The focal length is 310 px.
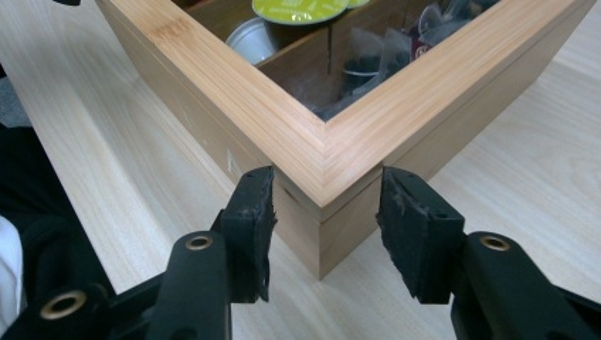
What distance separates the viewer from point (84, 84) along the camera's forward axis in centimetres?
26.1

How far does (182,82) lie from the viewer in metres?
0.140

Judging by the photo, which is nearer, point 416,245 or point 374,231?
point 416,245

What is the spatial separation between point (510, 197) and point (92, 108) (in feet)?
1.005

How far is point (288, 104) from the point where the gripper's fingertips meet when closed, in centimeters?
3.3

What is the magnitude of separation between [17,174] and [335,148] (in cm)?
30.6

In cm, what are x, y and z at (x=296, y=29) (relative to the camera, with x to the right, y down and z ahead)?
(-0.2, -7.2, 15.8)

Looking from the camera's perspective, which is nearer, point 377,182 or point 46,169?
point 377,182

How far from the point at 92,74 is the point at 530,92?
1.179 feet

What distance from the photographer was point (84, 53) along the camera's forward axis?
287 millimetres

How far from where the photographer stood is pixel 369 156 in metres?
0.100

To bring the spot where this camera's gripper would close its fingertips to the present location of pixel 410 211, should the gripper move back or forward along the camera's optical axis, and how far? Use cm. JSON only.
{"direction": "back", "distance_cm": 4.0}

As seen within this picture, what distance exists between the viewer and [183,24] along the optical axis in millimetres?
146

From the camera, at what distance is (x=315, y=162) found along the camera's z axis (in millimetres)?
99

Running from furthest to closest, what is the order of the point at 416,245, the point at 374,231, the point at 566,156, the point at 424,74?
the point at 566,156, the point at 374,231, the point at 424,74, the point at 416,245

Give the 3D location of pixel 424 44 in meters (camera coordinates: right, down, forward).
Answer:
(0.062, -0.062, 0.151)

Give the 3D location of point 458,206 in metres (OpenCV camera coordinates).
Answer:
(0.095, 0.022, 0.183)

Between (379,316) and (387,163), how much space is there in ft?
0.296

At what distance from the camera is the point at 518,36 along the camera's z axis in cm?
13.2

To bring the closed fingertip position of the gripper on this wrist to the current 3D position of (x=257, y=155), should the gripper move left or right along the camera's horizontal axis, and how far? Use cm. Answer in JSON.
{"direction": "left", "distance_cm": 2.4}

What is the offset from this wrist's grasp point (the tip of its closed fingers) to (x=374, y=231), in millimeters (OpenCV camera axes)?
(34, 29, 64)

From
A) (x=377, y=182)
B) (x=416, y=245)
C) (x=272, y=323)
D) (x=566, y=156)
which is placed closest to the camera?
(x=416, y=245)

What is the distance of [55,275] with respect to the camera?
0.672 ft

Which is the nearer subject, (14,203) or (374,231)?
(374,231)

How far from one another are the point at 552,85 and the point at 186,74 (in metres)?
0.264

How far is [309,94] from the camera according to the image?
0.608 feet

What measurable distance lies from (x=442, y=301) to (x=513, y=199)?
14.7 cm
